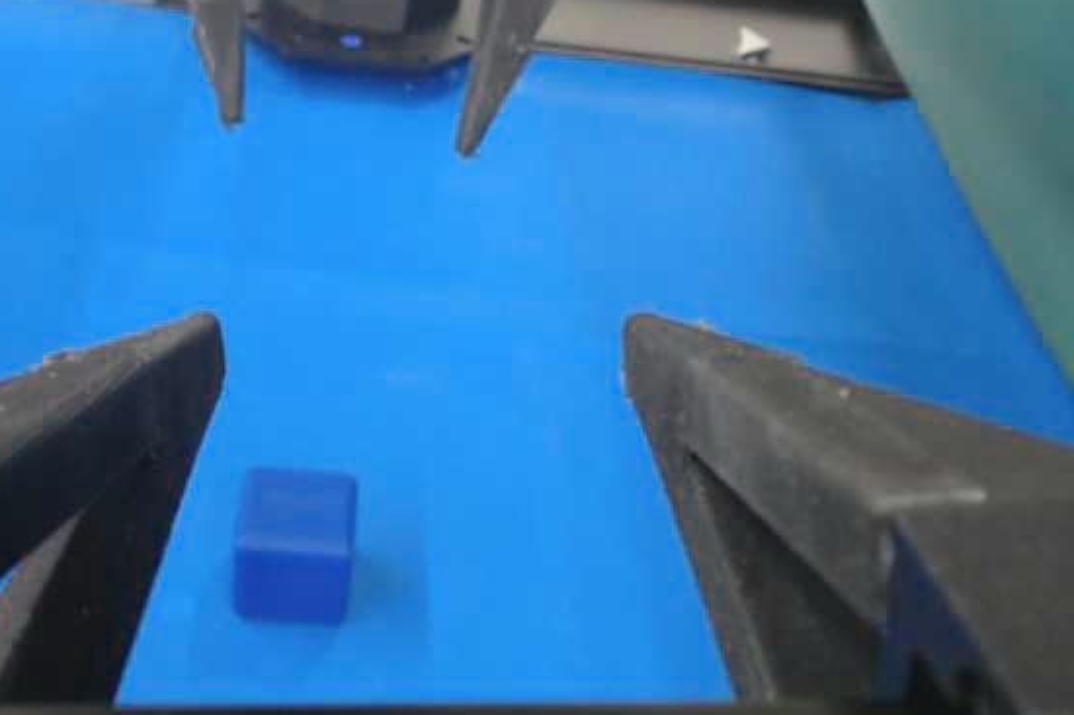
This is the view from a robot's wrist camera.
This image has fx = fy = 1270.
Q: will need to grip the blue block located at <295, 528>, how wide is it
A rough figure will do.
A: 0.04 m.
